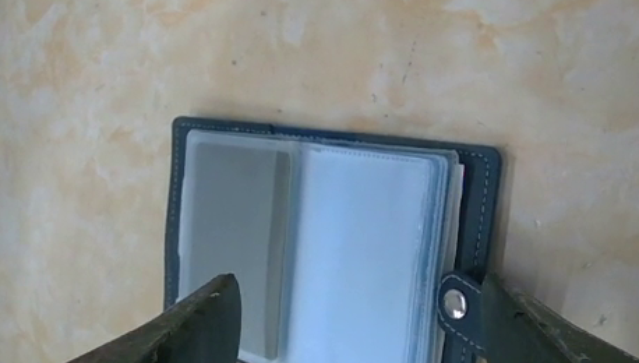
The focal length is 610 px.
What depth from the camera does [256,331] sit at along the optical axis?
250mm

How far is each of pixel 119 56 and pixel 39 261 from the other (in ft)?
0.475

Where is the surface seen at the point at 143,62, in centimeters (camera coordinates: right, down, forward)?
(-8.9, -6.0, 31.9)

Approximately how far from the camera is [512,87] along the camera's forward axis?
0.192m

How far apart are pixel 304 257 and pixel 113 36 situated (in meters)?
0.181

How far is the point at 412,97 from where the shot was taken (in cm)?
21.6

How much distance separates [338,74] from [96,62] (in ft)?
0.557

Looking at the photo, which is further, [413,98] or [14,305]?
[14,305]

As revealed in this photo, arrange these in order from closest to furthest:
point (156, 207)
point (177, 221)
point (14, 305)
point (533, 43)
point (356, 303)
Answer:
1. point (533, 43)
2. point (356, 303)
3. point (177, 221)
4. point (156, 207)
5. point (14, 305)

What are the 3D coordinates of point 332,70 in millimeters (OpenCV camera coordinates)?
(6, -43, 240)

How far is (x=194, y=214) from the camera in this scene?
0.275 metres

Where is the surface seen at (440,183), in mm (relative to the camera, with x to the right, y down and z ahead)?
(40, 1, 195)

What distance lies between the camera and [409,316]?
7.88 inches

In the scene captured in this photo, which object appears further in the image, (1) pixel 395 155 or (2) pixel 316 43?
(2) pixel 316 43

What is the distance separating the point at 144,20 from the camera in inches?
12.55

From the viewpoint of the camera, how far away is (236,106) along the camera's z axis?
27.5cm

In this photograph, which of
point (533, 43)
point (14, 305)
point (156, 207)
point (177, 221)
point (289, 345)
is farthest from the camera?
point (14, 305)

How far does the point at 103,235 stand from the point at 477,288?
0.760 ft

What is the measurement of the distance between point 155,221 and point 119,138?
0.053 metres

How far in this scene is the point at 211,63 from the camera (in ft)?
0.937

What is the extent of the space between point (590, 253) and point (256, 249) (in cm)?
13.1

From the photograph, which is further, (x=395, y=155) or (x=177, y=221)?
(x=177, y=221)

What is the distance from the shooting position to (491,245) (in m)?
0.196
